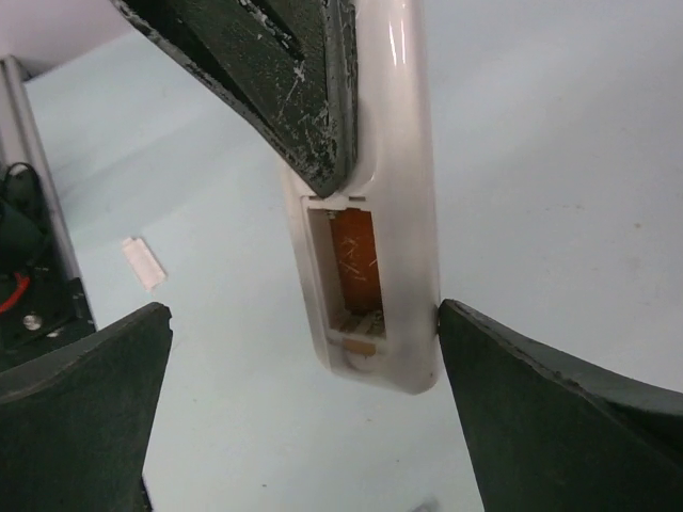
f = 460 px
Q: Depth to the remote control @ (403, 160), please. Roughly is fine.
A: 12 cm.
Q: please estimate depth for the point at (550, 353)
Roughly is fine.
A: 10 cm.
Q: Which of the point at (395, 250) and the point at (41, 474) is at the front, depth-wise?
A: The point at (41, 474).
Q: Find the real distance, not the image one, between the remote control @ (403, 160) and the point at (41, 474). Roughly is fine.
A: 10 cm.
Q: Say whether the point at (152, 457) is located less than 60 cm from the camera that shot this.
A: Yes.
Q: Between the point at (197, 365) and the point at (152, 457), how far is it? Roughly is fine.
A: 8 cm.
